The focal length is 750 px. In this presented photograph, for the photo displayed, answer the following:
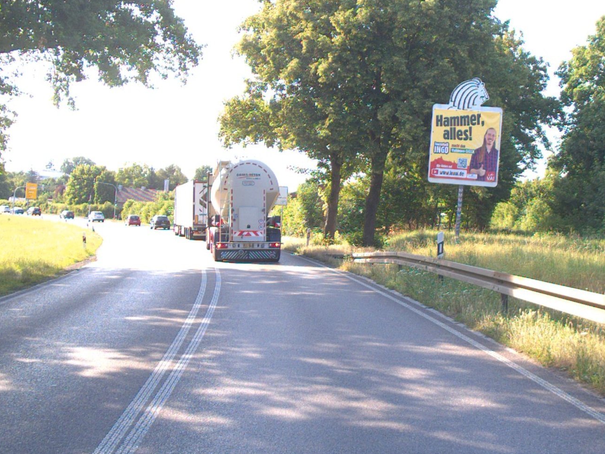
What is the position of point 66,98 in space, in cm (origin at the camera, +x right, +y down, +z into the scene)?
(-901, -465, 2890)

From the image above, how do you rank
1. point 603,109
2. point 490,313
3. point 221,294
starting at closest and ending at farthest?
point 490,313, point 221,294, point 603,109

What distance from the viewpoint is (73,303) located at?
14.3 m

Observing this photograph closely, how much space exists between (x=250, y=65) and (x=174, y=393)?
91.1 feet

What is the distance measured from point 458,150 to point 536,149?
32.6 meters

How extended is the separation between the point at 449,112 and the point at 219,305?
52.6 feet

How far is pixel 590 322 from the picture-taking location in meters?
9.53

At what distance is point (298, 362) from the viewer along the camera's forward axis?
332 inches

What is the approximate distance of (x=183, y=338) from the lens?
32.9ft

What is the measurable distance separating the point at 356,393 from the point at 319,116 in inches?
967

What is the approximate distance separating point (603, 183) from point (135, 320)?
142ft

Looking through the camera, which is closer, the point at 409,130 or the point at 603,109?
the point at 409,130

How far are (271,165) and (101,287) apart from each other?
12000 mm

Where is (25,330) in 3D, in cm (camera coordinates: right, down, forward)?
(-388, 139, 1069)

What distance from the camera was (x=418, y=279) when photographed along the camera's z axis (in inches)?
675

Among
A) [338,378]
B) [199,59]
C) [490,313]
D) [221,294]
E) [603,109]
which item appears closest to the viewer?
[338,378]

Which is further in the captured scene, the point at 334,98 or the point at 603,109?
the point at 603,109

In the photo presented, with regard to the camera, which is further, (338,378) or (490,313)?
(490,313)

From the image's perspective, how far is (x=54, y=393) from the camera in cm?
675

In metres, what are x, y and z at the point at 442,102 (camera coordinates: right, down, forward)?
(5.36, -4.54, 28.62)

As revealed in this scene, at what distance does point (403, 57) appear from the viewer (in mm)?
29119

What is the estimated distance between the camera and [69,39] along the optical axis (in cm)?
1839

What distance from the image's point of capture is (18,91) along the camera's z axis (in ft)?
79.8
